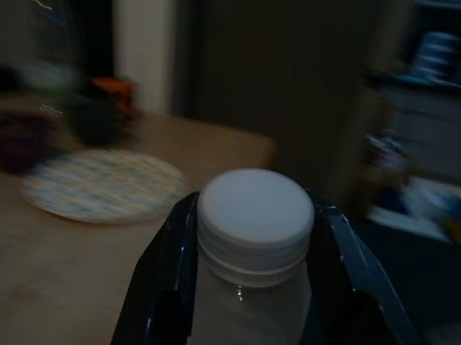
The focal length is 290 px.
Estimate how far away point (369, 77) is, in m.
0.861
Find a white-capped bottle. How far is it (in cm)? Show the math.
Pixel: (254, 237)
Endpoints: (200, 254), (304, 261)
Span in pixels = √((304 - 200)² + (261 - 254)²) = 104 px
True span ≈ 2.9 cm
Depth = focal length × true span / span in pixels = 290 × 2.9 / 104 = 8.1 cm
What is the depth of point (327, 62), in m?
0.857
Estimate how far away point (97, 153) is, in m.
0.457
